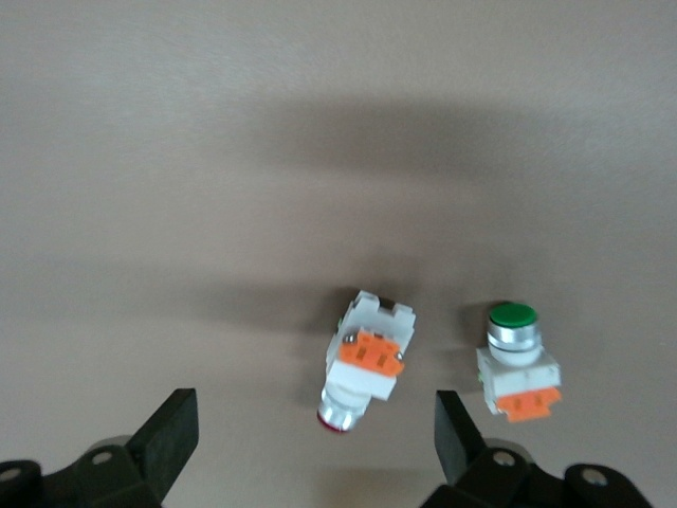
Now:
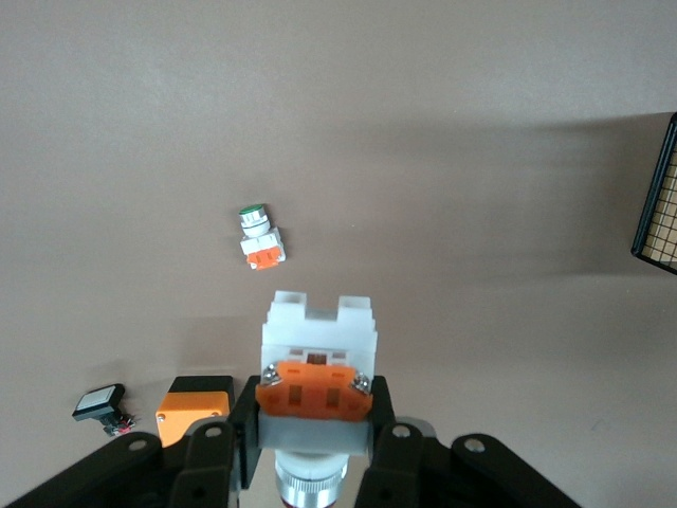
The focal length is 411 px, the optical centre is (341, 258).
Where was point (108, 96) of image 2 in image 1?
[281, 88]
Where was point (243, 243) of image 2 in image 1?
[498, 377]
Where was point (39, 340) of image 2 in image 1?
hidden
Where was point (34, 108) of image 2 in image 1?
[136, 103]
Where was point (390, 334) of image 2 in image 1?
out of view
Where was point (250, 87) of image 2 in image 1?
[555, 89]
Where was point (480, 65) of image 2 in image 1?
out of view
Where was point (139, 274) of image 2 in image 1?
[278, 400]
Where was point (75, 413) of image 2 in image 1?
out of view
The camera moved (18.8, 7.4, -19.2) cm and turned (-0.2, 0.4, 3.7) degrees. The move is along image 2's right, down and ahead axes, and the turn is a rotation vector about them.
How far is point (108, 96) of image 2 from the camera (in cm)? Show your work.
Same point in image 1: (281, 88)
Lens distortion: small
Corrected for the turn = (281, 88) rotated by (0.2, -0.4, -3.7) degrees = (267, 90)
Disparity in x = 267 - 108 = 159 px
Pixels from centre = 267 - 341 = -74 px
Depth = (focal length * move right - pixels from centre * move ahead) / disparity = (411 * 18.8 - (-74) * (-19.2)) / 159 = (7726.8 - 1420.8) / 159 = 6306 / 159 = 39.7 cm
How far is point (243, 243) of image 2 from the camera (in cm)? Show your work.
Same point in image 1: (498, 377)
Lens distortion: small
Corrected for the turn = (498, 377) rotated by (0.2, -0.4, -3.7) degrees = (502, 365)
Disparity in x = 502 - 243 = 259 px
Pixels from centre = 502 - 341 = 161 px
Depth = (focal length * move right - pixels from centre * move ahead) / disparity = (411 * 18.8 - 161 * (-19.2)) / 259 = (7726.8 - (-3091.2)) / 259 = 10818 / 259 = 41.8 cm
